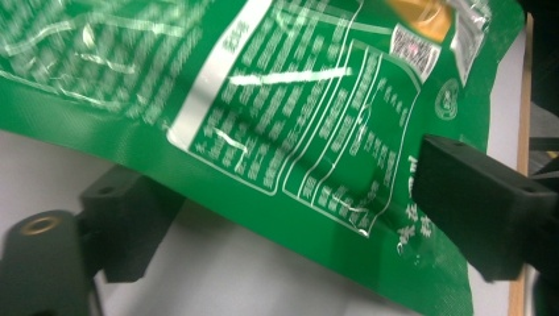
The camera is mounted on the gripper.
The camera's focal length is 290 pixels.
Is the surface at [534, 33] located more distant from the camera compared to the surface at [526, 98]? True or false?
true
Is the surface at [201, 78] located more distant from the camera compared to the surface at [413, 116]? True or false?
false
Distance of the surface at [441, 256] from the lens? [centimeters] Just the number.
9.7
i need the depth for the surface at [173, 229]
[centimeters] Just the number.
10.1
